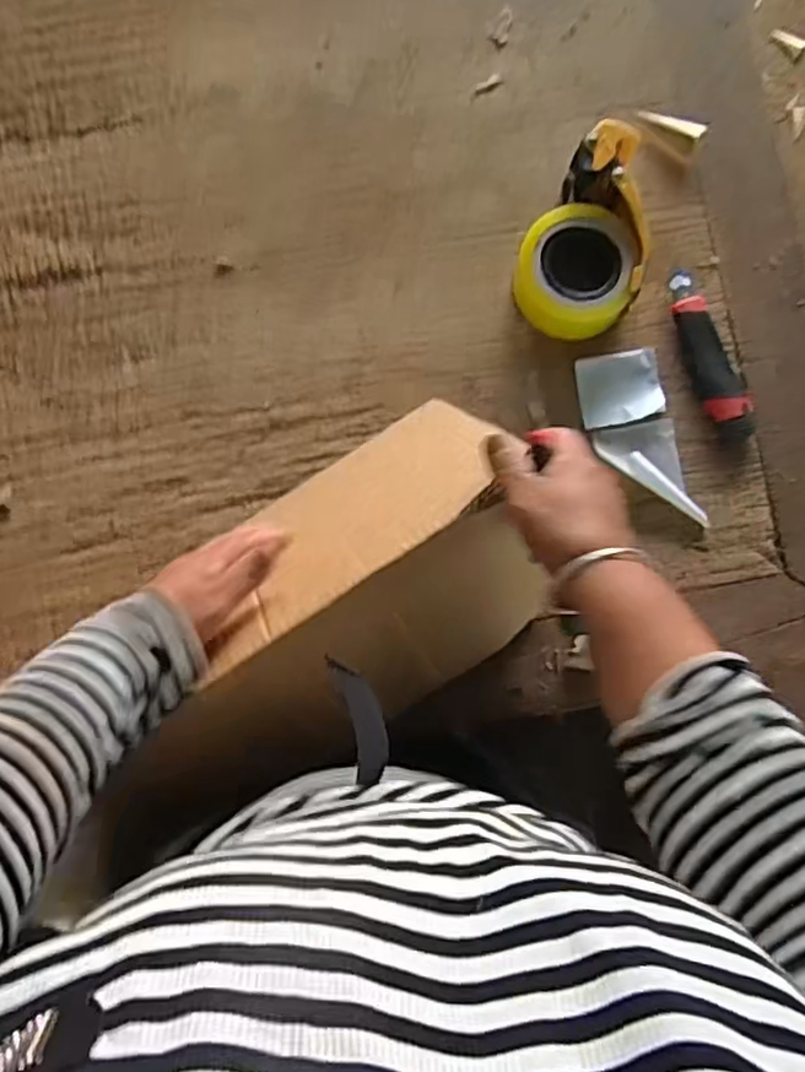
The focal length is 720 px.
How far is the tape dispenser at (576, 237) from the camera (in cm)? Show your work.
Edges: (640, 133), (528, 323)
Real size ≈ 20.5 cm
Size in the image = √((640 - 528)² + (323 - 133)²) = 221 px
Distance = focal length · real size / size in the image = 720 · 20.5 / 221 = 66.8 cm
